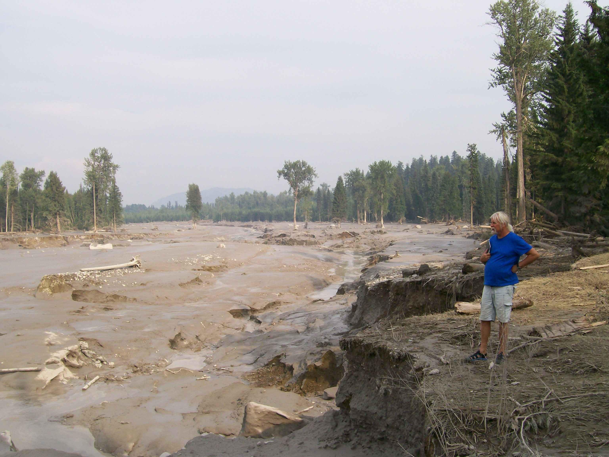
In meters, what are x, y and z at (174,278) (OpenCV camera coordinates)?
(-6.33, 2.42, 19.08)

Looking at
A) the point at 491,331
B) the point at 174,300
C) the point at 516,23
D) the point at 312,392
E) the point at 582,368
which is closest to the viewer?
the point at 582,368

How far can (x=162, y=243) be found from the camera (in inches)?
1726

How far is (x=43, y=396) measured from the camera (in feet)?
24.6

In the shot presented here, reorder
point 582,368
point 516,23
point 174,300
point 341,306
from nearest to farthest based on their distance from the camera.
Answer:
point 582,368
point 341,306
point 174,300
point 516,23

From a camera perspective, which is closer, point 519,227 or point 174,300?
point 519,227

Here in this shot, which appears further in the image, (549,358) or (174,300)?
(174,300)

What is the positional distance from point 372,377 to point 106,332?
9.02 meters

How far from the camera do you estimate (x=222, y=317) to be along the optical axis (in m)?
13.6

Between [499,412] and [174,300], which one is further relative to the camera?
[174,300]

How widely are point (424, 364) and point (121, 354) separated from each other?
851 centimetres

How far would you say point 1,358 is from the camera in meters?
8.26

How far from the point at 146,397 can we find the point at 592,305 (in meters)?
7.58

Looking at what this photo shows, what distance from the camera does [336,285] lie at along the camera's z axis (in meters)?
21.5

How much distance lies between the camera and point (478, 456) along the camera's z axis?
2.66 m

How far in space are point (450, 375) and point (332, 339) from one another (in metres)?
5.97

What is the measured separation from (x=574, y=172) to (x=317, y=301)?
999 centimetres

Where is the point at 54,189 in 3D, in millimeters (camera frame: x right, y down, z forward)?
(-37903, -5869, 59469)

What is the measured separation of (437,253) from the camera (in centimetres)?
2522

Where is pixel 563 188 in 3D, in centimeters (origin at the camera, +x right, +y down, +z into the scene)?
(1099, -168, 1666)

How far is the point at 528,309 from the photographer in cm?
550

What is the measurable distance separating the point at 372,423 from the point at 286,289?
1470 cm

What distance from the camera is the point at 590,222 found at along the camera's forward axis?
15.5m
